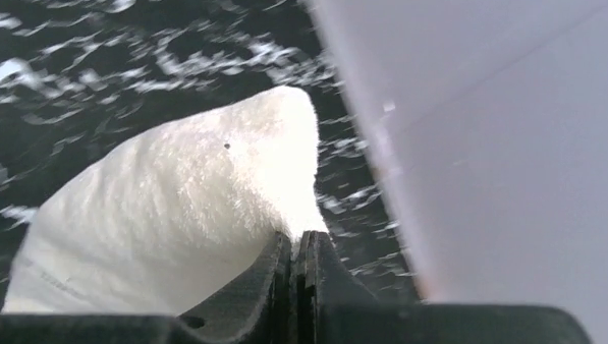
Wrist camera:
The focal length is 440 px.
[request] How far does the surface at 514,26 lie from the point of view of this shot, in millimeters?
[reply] Approx. 391mm.
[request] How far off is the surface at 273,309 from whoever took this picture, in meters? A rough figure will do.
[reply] Approx. 0.09m.
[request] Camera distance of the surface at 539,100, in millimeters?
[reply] Approx. 383mm.
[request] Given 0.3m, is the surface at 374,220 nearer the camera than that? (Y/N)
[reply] N.
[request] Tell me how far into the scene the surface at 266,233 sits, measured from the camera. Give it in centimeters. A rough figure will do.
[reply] Approx. 15cm.
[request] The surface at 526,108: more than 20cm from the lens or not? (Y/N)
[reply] Y.
